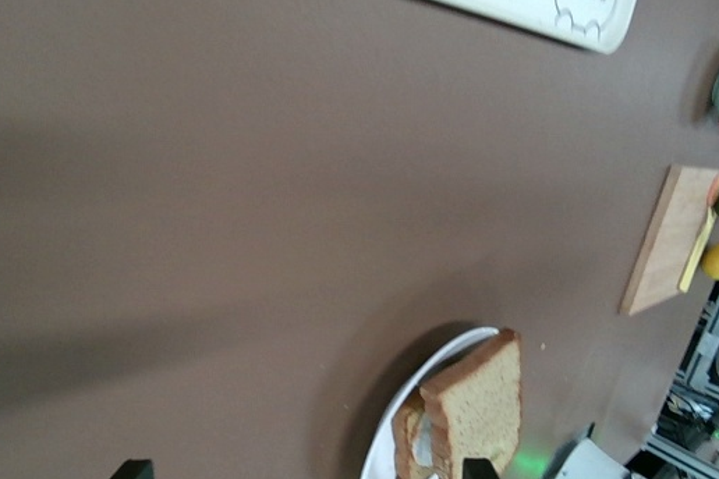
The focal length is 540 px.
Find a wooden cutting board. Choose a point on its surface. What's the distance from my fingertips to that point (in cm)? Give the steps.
Where the fingertips would meet: at (309, 471), depth ≈ 16.4 cm
Wooden cutting board: at (680, 212), depth ≈ 83.8 cm
Ahead = object depth - fingertip depth = 83.8 - 16.4 = 67.4 cm
Right of the fingertips ≈ 53.8 cm
Down from the fingertips ≈ -14.9 cm
Straight-line distance = √(ahead² + right² + down²) = √(67.4² + 53.8² + (-14.9)²) = 87.5 cm
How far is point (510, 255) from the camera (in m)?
0.525
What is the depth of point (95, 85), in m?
0.219
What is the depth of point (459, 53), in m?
0.366
